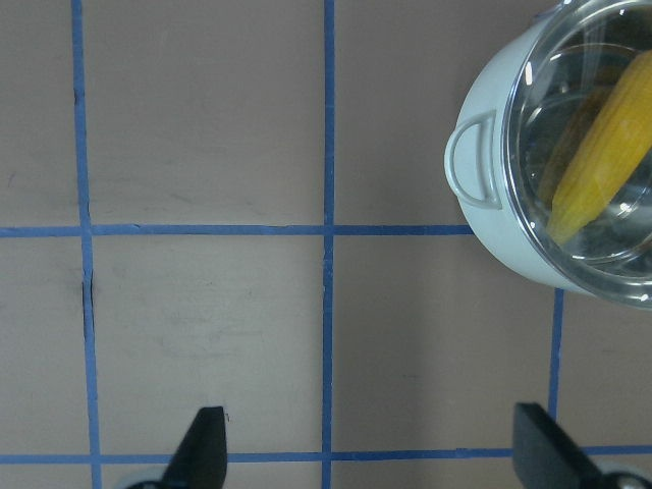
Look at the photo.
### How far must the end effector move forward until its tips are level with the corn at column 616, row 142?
23.3 centimetres

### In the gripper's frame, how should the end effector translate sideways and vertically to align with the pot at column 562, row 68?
Right: 19.2 centimetres, then up: 18.5 centimetres

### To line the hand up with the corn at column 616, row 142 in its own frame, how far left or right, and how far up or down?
Right: 22.1 centimetres, then up: 11.8 centimetres

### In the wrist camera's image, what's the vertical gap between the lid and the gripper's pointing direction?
Up: 14.8 centimetres

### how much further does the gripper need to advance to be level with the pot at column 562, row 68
27.0 centimetres

